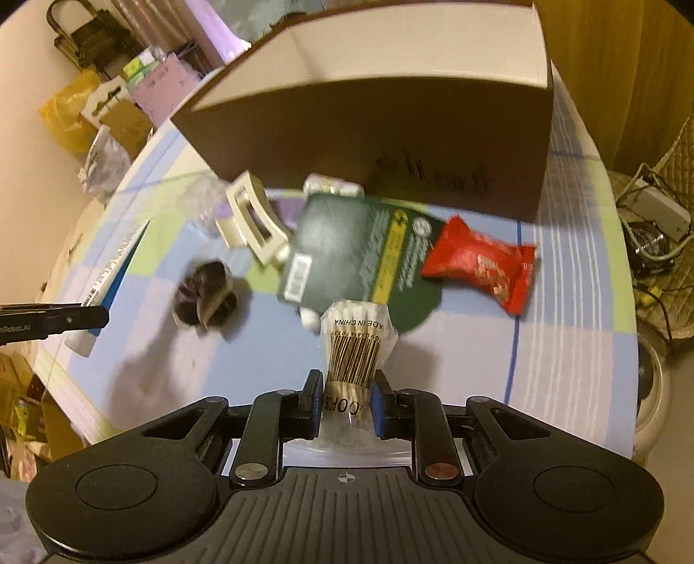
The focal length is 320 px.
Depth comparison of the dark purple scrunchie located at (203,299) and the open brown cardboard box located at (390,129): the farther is the dark purple scrunchie.
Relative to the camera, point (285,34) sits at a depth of 34cm.
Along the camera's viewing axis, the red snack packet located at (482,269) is 18cm out.
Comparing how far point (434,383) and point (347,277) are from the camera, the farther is point (347,277).
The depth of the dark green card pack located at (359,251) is 22cm.
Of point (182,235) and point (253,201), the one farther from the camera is point (182,235).
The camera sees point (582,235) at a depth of 19cm.
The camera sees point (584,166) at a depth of 21cm.
